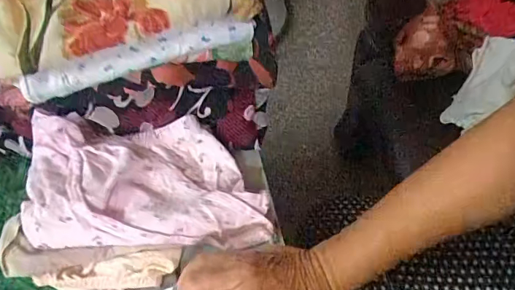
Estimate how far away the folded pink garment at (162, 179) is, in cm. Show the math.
Edges: (20, 205), (269, 205)
Actual span: about 23.9 cm
Apparent span = 269 - 20 = 249 px
Focal length: about 440 px
Distance from the camera = focal length * actual span / apparent span = 440 * 23.9 / 249 = 42.2 cm
